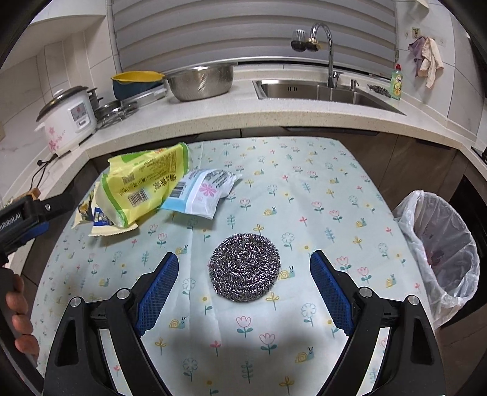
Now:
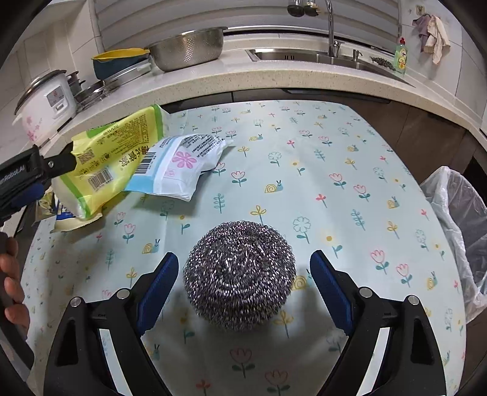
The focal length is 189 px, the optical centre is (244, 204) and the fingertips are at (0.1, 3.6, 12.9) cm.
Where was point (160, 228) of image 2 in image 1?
[187, 237]
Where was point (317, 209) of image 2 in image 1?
[299, 228]
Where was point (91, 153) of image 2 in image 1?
[133, 177]
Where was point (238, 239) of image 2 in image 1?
[245, 244]
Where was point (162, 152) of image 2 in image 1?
[191, 183]
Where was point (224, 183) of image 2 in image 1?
[235, 207]
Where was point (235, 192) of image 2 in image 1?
[242, 214]
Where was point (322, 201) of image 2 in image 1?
[304, 222]
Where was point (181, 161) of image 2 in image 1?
[206, 191]
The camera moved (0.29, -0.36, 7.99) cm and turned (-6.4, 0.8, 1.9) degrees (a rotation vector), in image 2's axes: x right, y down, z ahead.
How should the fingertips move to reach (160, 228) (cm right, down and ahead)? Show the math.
In image 1: (187, 237)
Lens distortion: too large to triangulate
Depth ≈ 17.6 cm
Right of the camera ≈ -8.5 cm
Down from the camera ≈ 2.3 cm
From the fingertips = (right, down, depth) − fingertips = (-8.5, 2.3, 17.6) − (0.1, 3.6, 12.9) = (-8.6, -1.3, 4.7) cm
Is that point where the fingertips would close? no
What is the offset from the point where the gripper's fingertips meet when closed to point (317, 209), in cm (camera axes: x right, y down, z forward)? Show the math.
In image 1: (299, 228)
Lens distortion: small
With the camera's turn undone = (299, 228) rotated by (6.4, -0.8, -1.9) degrees = (296, 205)
Shift in x = 296 − 317 = -21 px
Pixels from centre = 296 − 244 = 52 px
Depth = (focal length × move right − pixels from centre × move ahead) / shift = (189 × 0.29 − 52 × 7.99) / (-21) = (54.81 − 415.48) / (-21) = -360.67 / (-21) = 17.2 cm
Right of the camera ≈ 6.9 cm
Down from the camera ≈ 0.5 cm
From the fingertips = (right, down, depth) − fingertips = (6.9, 0.5, 17.2) − (0.1, 3.6, 12.9) = (6.8, -3.1, 4.3) cm
Is that point where the fingertips would close? no
